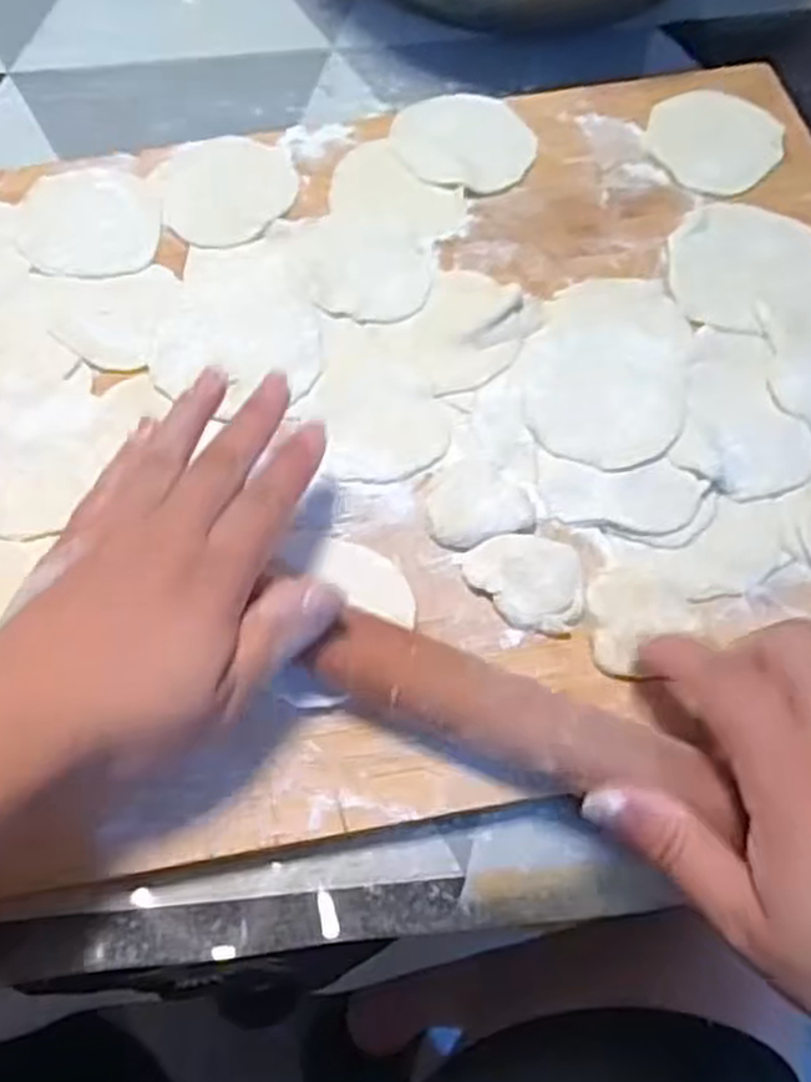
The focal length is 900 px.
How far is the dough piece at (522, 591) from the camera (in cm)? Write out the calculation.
Edge pixels: (462, 577), (586, 577)
Real size: about 4.9 cm
Size in pixels = 586 - 462 = 124 px
Distance = focal length * real size / size in pixels = 900 * 4.9 / 124 = 35.6 cm
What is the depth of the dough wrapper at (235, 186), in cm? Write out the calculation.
Edge pixels: (152, 181), (300, 181)
Real size: about 7.3 cm
Size in pixels = 300 - 152 = 148 px
Distance = focal length * real size / size in pixels = 900 * 7.3 / 148 = 44.4 cm
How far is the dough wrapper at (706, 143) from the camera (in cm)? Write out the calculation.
Edge pixels: (644, 141), (784, 141)
Real size: about 7.2 cm
Size in pixels = 784 - 644 = 140 px
Distance = focal length * real size / size in pixels = 900 * 7.2 / 140 = 46.3 cm
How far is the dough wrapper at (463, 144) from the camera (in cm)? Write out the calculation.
Edge pixels: (391, 123), (536, 158)
Real size: about 7.6 cm
Size in pixels = sqrt((536 - 391)^2 + (158 - 123)^2) = 149 px
Distance = focal length * real size / size in pixels = 900 * 7.6 / 149 = 45.9 cm
